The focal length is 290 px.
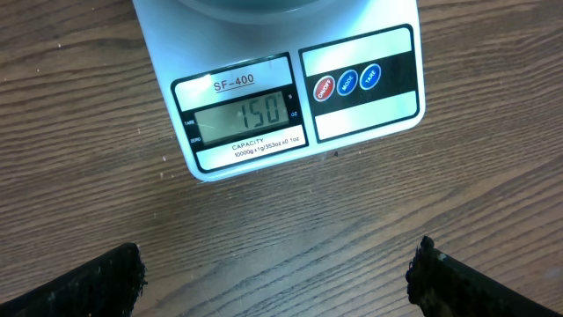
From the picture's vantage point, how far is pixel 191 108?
16.0 cm

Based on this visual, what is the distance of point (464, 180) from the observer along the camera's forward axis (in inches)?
8.14

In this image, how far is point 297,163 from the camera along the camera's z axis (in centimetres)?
19.2

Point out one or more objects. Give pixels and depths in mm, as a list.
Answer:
- display [242, 111]: 165 mm

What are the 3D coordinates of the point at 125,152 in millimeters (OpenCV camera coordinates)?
(-100, -4, 179)

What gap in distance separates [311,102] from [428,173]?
0.340 feet

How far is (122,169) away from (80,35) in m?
0.082

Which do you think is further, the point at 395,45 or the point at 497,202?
the point at 497,202

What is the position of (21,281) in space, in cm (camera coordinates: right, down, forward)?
(-17.1, 8.0, 18.6)

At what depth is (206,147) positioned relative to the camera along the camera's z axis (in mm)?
168

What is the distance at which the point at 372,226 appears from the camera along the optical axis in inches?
8.09

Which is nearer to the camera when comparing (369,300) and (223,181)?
(223,181)

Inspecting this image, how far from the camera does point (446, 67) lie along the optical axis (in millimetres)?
192

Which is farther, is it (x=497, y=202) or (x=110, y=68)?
(x=497, y=202)

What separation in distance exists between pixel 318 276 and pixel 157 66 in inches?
6.81

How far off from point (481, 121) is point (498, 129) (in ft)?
0.050

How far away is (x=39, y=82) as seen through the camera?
0.550ft

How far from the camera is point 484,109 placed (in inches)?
7.86
